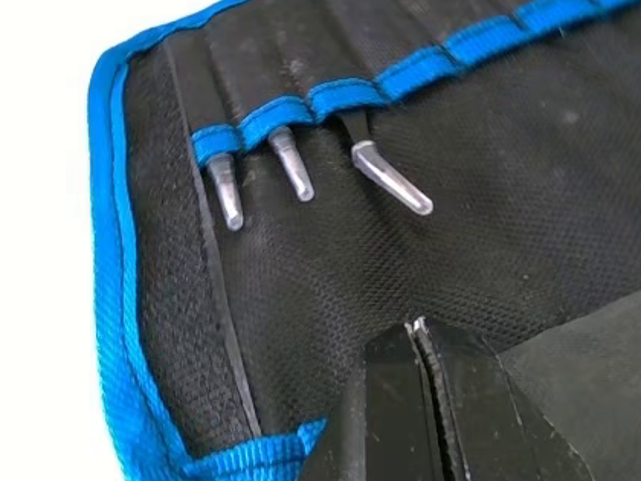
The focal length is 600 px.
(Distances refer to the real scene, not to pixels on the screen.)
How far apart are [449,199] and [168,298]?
59 mm

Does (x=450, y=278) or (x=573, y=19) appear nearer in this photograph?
(x=450, y=278)

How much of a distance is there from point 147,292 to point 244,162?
3.8 centimetres

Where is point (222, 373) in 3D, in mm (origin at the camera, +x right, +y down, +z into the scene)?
(-17, 23, 104)

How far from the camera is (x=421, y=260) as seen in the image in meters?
0.113

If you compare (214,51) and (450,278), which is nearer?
(450,278)

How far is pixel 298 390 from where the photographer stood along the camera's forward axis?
0.099 meters

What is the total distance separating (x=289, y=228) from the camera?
121mm

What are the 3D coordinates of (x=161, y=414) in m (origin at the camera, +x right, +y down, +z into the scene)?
(-0.028, 0.030, 0.103)

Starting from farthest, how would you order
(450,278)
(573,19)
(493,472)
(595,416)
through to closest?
(573,19), (450,278), (595,416), (493,472)

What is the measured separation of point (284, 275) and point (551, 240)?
50mm

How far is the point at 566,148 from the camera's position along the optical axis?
0.121 metres

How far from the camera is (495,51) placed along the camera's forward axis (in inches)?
5.60

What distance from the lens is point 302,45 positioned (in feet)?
0.540

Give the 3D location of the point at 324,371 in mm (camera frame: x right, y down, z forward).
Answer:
(1, 22, 100)

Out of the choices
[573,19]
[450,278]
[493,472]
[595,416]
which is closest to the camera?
[493,472]

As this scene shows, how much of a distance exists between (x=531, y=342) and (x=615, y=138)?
5.0cm

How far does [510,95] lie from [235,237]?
69 mm

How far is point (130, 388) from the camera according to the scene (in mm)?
107

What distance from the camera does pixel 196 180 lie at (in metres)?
0.139

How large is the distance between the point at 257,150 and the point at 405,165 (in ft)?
0.115

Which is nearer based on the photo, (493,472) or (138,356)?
(493,472)

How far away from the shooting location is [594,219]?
10.9 cm
